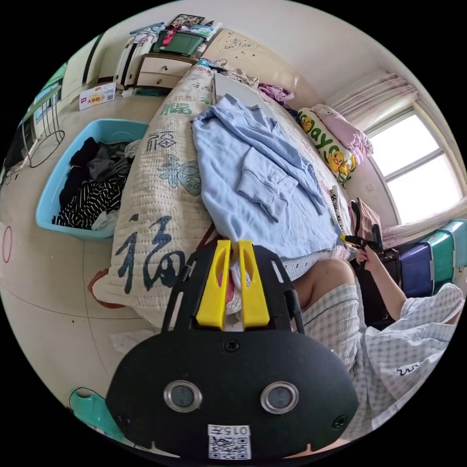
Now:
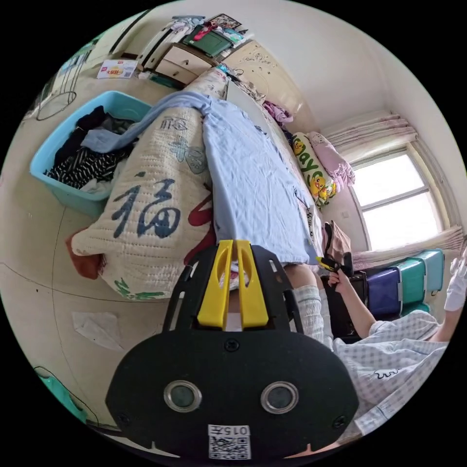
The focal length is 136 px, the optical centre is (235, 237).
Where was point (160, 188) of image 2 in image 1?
[156, 231]
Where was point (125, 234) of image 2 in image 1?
[135, 289]
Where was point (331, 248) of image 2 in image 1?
[361, 230]
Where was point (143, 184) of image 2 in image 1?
[139, 230]
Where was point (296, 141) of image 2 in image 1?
[303, 117]
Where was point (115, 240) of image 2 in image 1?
[127, 295]
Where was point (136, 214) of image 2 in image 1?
[139, 268]
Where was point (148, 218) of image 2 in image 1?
[152, 269]
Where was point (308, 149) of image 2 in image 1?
[317, 123]
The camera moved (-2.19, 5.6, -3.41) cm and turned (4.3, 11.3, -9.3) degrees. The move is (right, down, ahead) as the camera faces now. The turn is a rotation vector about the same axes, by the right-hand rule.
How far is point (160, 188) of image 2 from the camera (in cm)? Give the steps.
Match in image 1: (156, 231)
Lens distortion: too large to triangulate
Depth ≈ 17.4 cm
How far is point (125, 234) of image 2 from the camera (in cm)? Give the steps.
Match in image 1: (135, 289)
Lens distortion: too large to triangulate
Depth ≈ 14.0 cm
